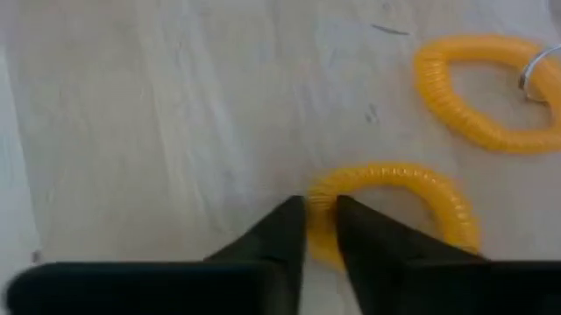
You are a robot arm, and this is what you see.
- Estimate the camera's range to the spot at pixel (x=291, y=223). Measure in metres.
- Its depth is about 0.077 metres.
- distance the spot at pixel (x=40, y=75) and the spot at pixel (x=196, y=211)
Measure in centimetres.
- ~7.7 centimetres
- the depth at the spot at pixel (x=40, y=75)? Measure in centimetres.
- Roughly 10.3 centimetres from the viewpoint.
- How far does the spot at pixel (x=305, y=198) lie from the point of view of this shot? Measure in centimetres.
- The camera is 9.6 centimetres from the spot at pixel (x=305, y=198).
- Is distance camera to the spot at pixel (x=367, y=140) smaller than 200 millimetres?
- Yep.
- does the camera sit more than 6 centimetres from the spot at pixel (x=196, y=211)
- Yep.
